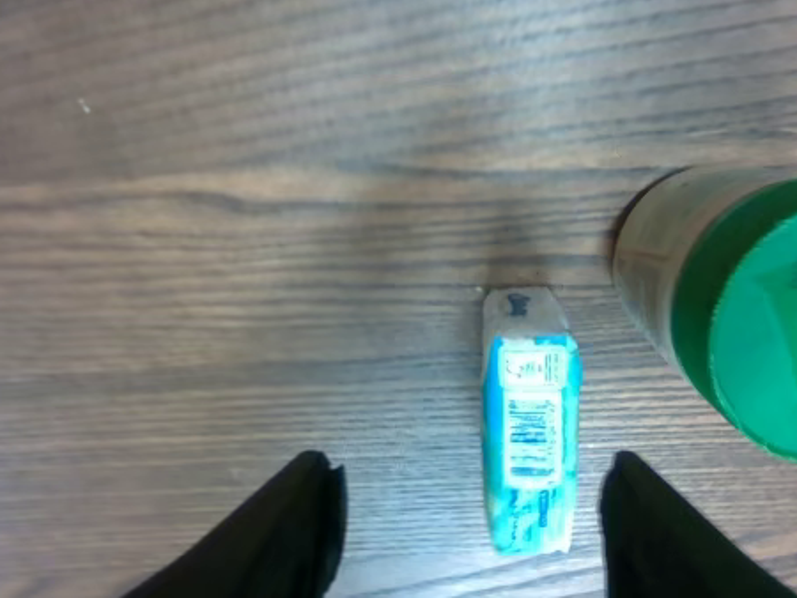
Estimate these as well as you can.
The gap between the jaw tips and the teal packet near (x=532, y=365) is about 3 in.
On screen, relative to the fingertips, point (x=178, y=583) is lower.
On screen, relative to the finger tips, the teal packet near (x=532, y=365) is higher.
